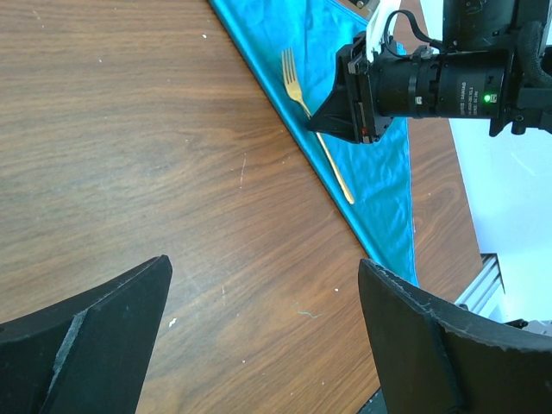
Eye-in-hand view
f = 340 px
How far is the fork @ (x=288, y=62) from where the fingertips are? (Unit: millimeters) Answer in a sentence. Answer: That's about 333 millimetres.
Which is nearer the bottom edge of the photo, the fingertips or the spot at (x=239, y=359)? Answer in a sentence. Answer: The spot at (x=239, y=359) is closer to the bottom edge than the fingertips.
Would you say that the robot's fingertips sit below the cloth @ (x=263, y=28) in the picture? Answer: Yes.
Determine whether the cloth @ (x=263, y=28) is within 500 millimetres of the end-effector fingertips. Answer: Yes
